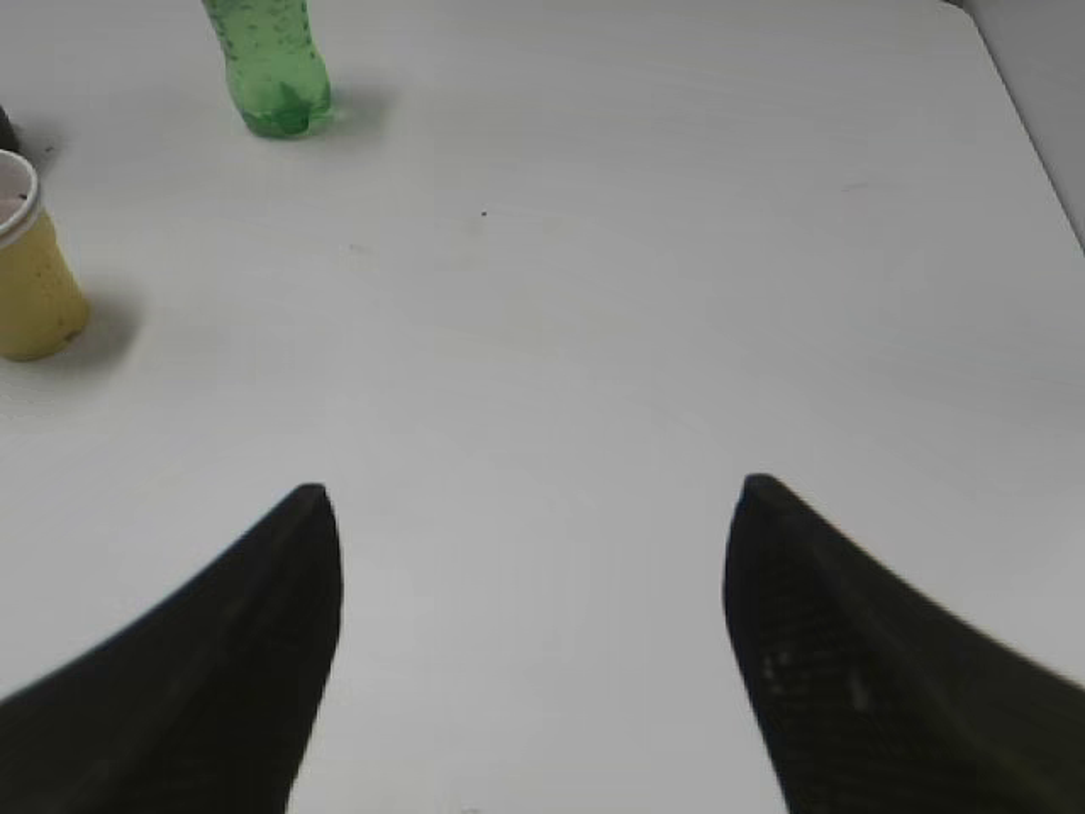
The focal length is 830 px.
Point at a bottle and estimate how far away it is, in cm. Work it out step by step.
Location: (277, 75)
Edges: (227, 74), (316, 49)
Size in pixels = sqrt((316 - 227)**2 + (74 - 49)**2) = 92 px
True size ~ 5.3 cm
Depth = focal length * true size / size in pixels = 830 * 5.3 / 92 = 47.8 cm
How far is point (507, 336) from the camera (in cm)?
42.6
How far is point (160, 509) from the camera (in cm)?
36.8
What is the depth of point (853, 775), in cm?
8.2
